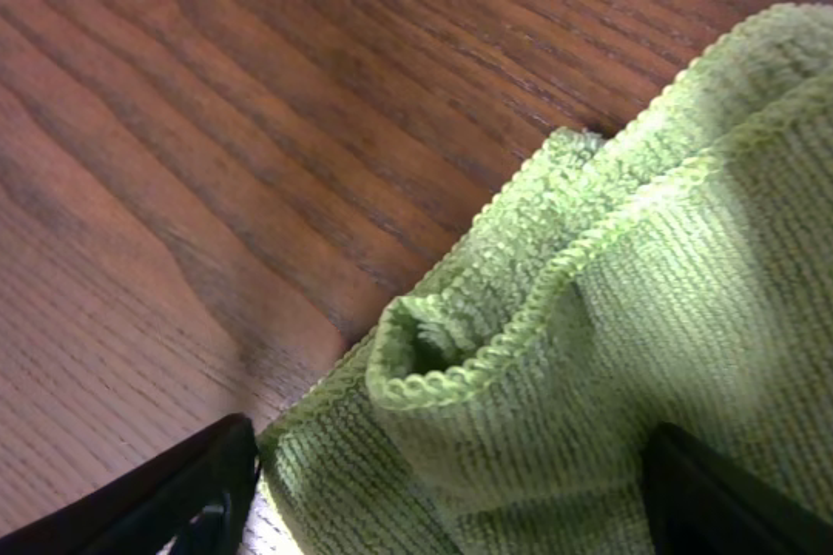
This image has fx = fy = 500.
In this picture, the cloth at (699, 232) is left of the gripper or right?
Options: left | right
right
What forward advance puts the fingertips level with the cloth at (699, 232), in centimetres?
1.2 cm.
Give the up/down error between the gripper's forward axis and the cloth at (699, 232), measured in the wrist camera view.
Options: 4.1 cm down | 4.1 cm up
4.1 cm up
